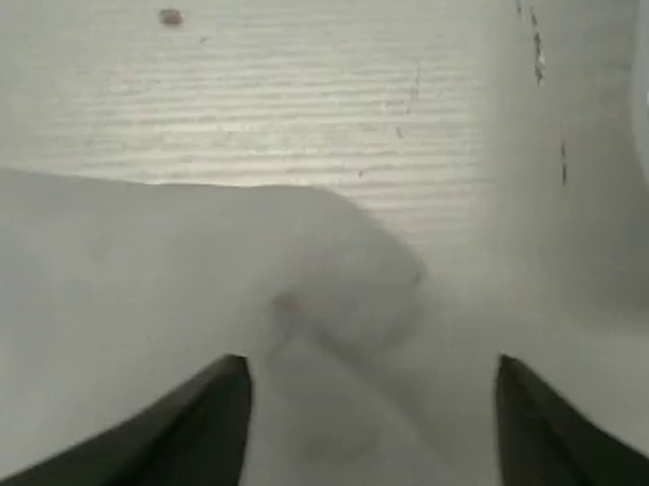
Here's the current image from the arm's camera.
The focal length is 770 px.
Question: Work out how far the surface at <314, 85> is from the camera's viewpoint. Use a full sentence.
Answer: In this image, the depth of the surface at <314, 85> is roughly 238mm.

Question: What's the range from the camera to the surface at <126, 271>? Tell me briefly.
Answer: The camera depth at the surface at <126, 271> is 239mm.

Question: what is distance between the surface at <95, 447> and the surface at <161, 318>
Use a full sentence.
Answer: The surface at <161, 318> lies at a distance from the surface at <95, 447> of about 141mm.

Question: Which has more distance from the camera: the surface at <95, 447> or the surface at <532, 265>? Use a full sentence.
Answer: Of the two, the surface at <532, 265> and the surface at <95, 447>, the farther is the surface at <532, 265>.

